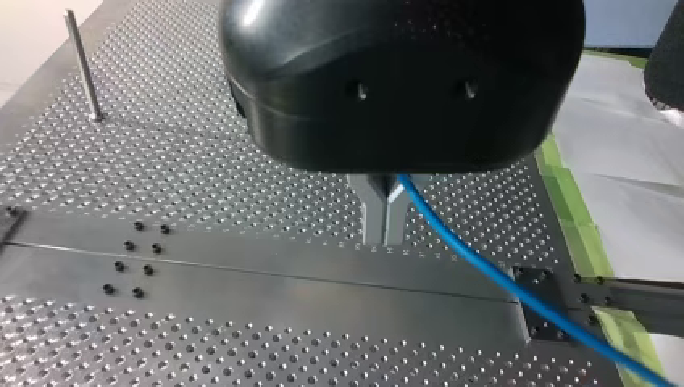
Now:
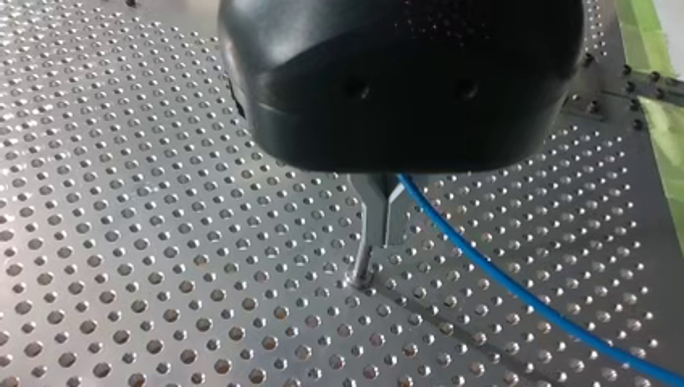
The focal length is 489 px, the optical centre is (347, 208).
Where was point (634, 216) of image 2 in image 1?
out of view
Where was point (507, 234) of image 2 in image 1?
out of view
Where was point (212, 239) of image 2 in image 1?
out of view
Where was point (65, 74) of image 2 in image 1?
out of view
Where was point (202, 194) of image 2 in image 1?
out of view
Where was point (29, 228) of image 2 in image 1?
out of view
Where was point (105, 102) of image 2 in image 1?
out of view
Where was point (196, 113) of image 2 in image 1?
out of view
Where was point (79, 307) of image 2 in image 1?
out of view
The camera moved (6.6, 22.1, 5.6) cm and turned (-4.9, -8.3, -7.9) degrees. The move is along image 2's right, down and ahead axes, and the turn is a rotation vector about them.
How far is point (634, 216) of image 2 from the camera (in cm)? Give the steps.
Same point in image 1: out of view, so can't triangulate
Estimated depth ≈ 38.0 cm
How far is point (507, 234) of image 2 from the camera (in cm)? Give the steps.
Same point in image 1: out of view, so can't triangulate
Estimated depth ≈ 35.5 cm
